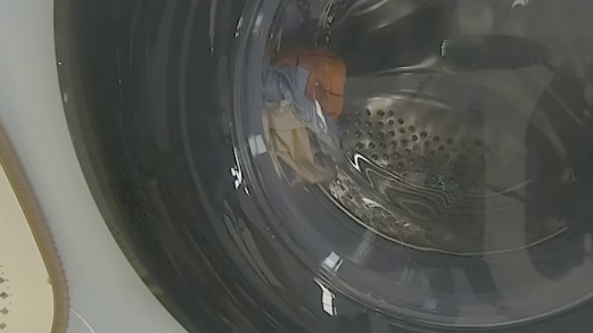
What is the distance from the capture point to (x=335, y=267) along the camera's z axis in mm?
404

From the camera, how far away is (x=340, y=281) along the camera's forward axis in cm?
40.0

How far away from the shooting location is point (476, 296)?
388 millimetres

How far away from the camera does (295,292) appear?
15.13 inches

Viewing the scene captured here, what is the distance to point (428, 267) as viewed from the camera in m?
0.41

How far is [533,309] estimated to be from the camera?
14.48 inches
